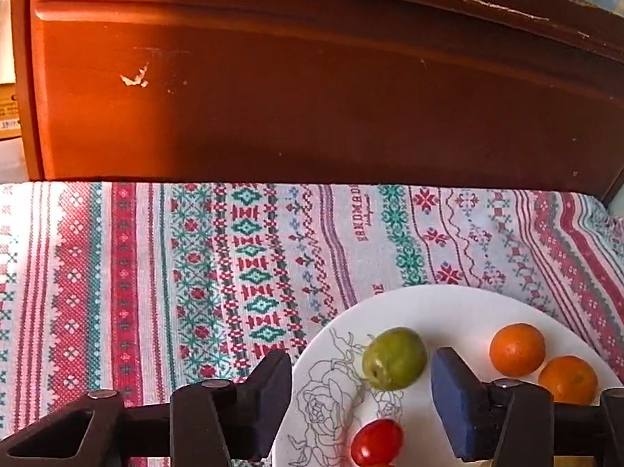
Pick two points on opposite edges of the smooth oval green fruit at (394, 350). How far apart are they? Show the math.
Physical size ≈ 2.9 cm
Edges: (394, 328), (394, 390)
Size in the image = 390 - 328 = 62 px
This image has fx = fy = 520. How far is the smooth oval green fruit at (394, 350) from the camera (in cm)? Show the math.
Depth = focal length × physical size / size in the image = 520 × 2.9 / 62 = 24.3 cm
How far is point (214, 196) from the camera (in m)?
0.28
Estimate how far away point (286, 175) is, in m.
0.32
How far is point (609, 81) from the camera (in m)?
0.32
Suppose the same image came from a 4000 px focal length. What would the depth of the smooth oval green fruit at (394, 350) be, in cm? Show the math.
Depth = focal length × physical size / size in the image = 4000 × 2.9 / 62 = 187.1 cm
